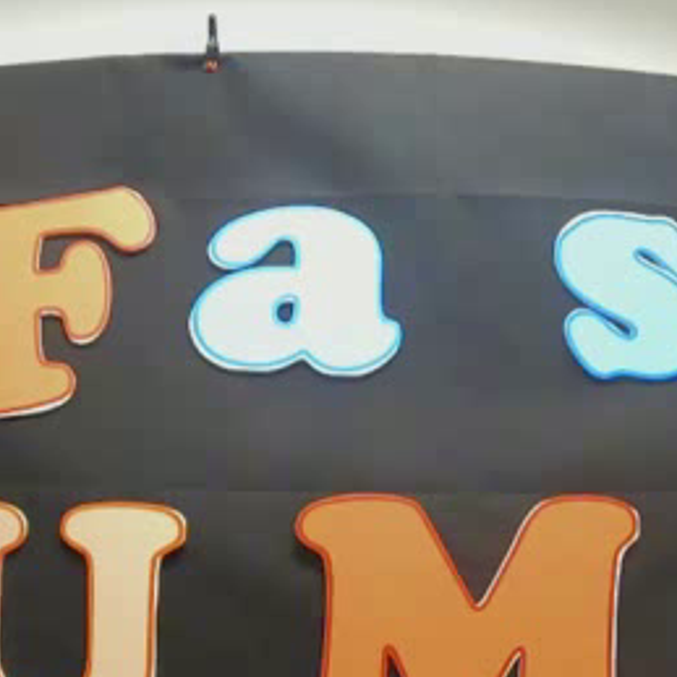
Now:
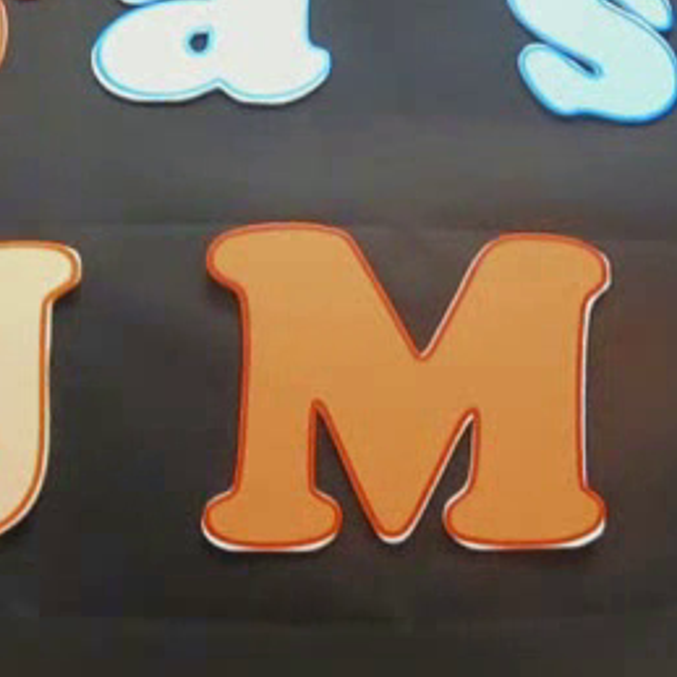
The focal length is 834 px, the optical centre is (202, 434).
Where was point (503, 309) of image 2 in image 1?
[548, 563]
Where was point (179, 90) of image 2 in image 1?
[268, 360]
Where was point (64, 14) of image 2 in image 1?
[162, 274]
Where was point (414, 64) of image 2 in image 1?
[474, 332]
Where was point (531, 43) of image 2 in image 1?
[576, 307]
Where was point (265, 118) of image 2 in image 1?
[344, 389]
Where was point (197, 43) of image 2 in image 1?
[284, 312]
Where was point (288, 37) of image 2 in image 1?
[364, 309]
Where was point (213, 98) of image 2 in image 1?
[298, 369]
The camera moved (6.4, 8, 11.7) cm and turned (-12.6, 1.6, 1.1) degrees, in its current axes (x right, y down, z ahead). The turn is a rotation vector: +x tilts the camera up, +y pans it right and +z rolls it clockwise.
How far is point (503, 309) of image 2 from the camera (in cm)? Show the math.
Match in image 1: (548, 563)
Lens distortion: too large to triangulate
Depth ≈ 65.4 cm
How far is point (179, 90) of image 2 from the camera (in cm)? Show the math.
Match in image 1: (268, 360)
Lens distortion: too large to triangulate
Depth ≈ 70.9 cm
